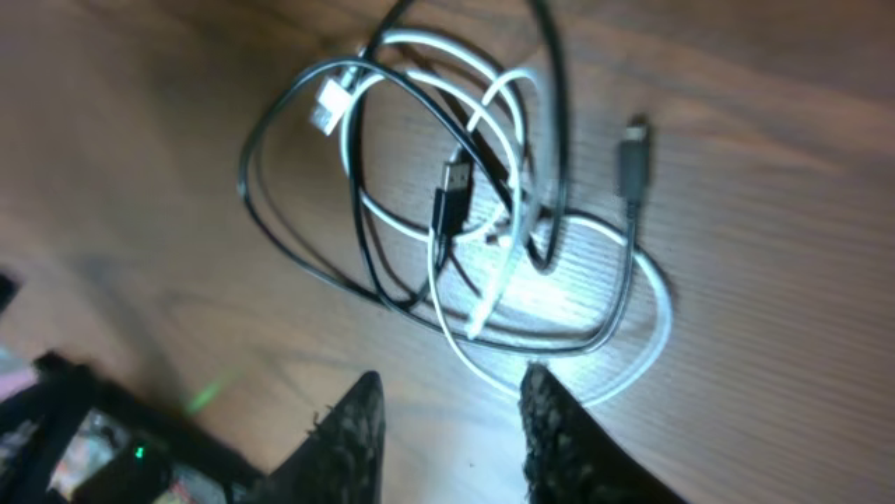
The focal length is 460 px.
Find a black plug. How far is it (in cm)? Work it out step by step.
Location: (455, 191)
Edges: (447, 237), (456, 163)
Apparent size = sqrt((456 - 447)^2 + (237 - 163)^2) = 75 px
True size ≈ 3.4 cm
Distance from the camera = focal length * true size / apparent size = 460 * 3.4 / 75 = 20.9 cm
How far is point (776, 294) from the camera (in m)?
0.17
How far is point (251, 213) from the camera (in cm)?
27.3
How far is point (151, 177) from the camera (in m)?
0.30
